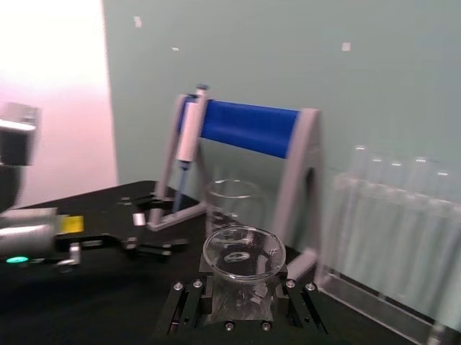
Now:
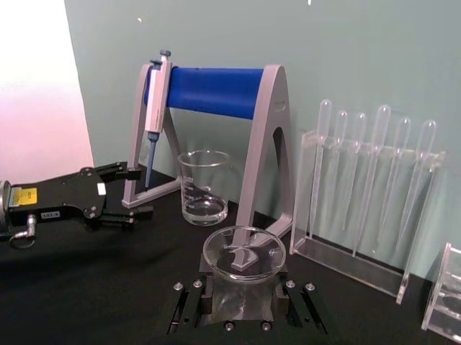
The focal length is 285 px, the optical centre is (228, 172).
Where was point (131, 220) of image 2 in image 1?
[166, 252]
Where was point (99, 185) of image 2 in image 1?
[137, 215]
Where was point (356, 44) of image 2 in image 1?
[391, 92]
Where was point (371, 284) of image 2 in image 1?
[400, 332]
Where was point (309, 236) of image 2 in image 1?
[334, 274]
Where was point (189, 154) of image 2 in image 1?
[216, 182]
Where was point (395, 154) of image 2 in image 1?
[429, 203]
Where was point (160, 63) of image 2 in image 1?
[197, 97]
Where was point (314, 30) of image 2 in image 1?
[349, 75]
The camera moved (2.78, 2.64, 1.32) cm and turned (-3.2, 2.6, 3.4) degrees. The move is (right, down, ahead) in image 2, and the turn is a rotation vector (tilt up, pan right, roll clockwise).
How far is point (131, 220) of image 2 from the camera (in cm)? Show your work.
Match in image 1: (166, 252)
Lens distortion: small
With the camera's turn undone = (166, 252) rotated by (3.2, -2.6, -3.4) degrees = (158, 240)
Disparity in x = 158 − 131 = 27 px
Pixels from centre = 158 − 228 = -70 px
Depth = (focal length × move right − pixels from centre × move ahead) / disparity = (285 × 2.78 − (-70) × 1.32) / 27 = (792.3 − (-92.4)) / 27 = 884.7 / 27 = 32.8 cm
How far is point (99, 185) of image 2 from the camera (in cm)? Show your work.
Match in image 1: (137, 215)
Lens distortion: small
With the camera's turn undone = (137, 215) rotated by (3.2, -2.6, -3.4) degrees = (126, 205)
Disparity in x = 126 − 99 = 27 px
Pixels from centre = 126 − 228 = -102 px
Depth = (focal length × move right − pixels from centre × move ahead) / disparity = (285 × 2.78 − (-102) × 1.32) / 27 = (792.3 − (-134.64)) / 27 = 926.94 / 27 = 34.3 cm
